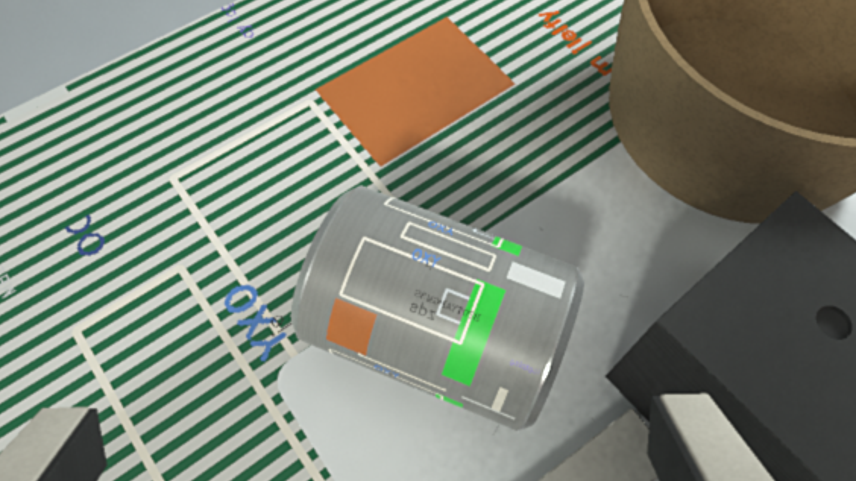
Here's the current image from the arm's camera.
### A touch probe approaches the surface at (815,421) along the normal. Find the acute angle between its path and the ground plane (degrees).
~90 deg

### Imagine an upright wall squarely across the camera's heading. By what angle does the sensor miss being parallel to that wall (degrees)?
~64 deg

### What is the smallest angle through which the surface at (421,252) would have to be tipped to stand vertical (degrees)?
~84 deg

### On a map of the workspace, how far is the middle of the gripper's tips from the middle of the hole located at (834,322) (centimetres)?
~18.8 cm

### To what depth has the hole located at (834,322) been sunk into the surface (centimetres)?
~0.3 cm

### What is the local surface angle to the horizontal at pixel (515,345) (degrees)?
~27 deg

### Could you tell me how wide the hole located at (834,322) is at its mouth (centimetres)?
~1.4 cm

